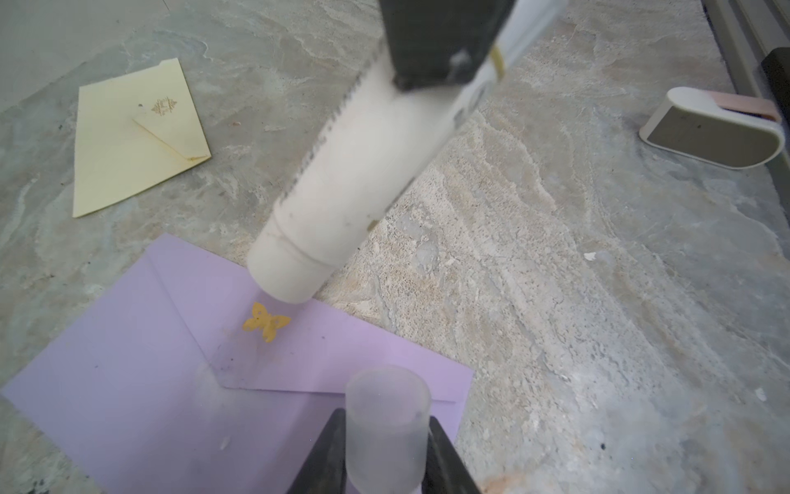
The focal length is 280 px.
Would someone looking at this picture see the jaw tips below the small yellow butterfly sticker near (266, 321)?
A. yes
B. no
A. yes
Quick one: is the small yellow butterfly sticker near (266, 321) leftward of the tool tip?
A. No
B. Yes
B. Yes
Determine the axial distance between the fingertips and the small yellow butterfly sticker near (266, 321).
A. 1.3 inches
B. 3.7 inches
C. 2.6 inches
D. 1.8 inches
C. 2.6 inches
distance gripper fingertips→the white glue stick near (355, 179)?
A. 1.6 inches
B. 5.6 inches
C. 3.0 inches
C. 3.0 inches
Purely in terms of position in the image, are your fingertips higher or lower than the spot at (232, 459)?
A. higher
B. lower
A. higher
